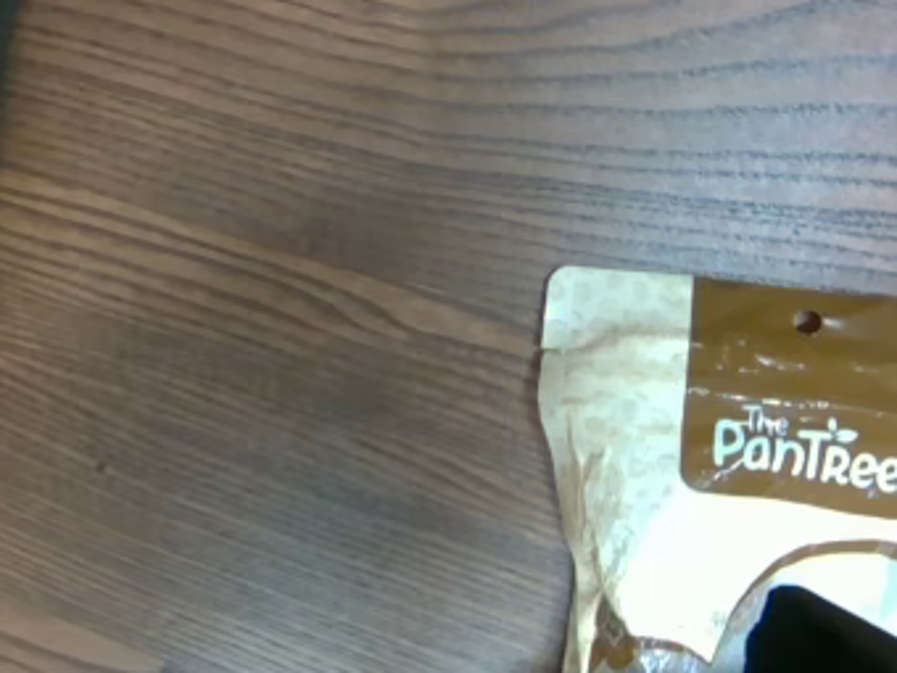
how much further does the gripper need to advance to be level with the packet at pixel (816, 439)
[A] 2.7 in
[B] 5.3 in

[B]

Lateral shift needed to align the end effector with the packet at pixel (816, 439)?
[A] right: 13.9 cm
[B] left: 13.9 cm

[A]

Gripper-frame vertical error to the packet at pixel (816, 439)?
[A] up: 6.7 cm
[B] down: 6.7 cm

[B]

